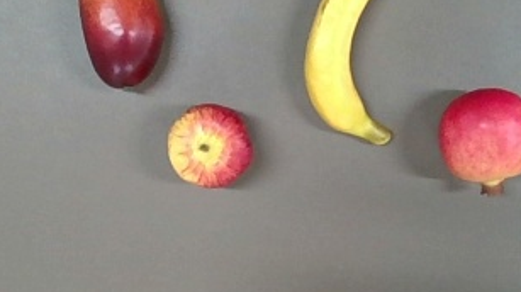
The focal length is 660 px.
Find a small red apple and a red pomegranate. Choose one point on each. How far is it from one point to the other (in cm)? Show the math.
Small red apple: pixel (209, 145), depth ~ 53.5 cm
Red pomegranate: pixel (489, 136), depth ~ 50.7 cm
Gap across the image ~ 21.7 cm
Depth gap = 53.5 - 50.7 = 2.8 cm
Total distance = sqrt(gap across the image**2 + depth gap**2) = sqrt(21.7**2 + 2.8**2) = 21.9 cm
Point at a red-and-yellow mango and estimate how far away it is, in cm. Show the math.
Position in the image: (121, 11)
Edge pixels: (81, 23), (160, 3)
Size in pixels = sqrt((160 - 81)**2 + (23 - 3)**2) = 81 px
True size ~ 6.7 cm
Distance from the camera = focal length * true size / size in pixels = 660 * 6.7 / 81 = 54.6 cm
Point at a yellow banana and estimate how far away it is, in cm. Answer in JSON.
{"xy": [348, 22], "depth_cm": 53.2}
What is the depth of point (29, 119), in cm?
60.7
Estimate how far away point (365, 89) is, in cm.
57.7
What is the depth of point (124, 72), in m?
0.545
